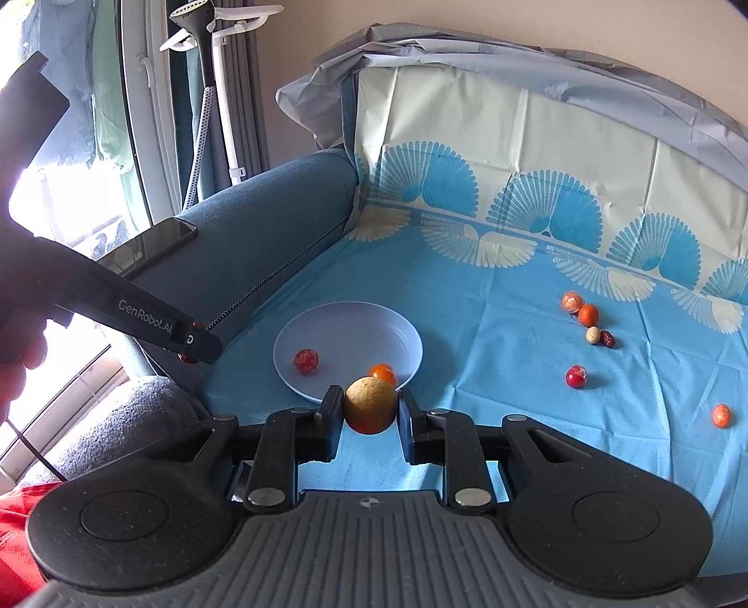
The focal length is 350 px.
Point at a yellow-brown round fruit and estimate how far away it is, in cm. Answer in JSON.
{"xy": [370, 405], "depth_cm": 12.5}
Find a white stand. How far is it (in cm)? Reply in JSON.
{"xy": [220, 94], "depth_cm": 75.7}
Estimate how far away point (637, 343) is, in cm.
47.6
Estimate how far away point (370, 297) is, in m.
0.598
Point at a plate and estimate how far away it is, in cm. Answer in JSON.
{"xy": [351, 323], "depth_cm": 52.8}
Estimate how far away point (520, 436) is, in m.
0.081
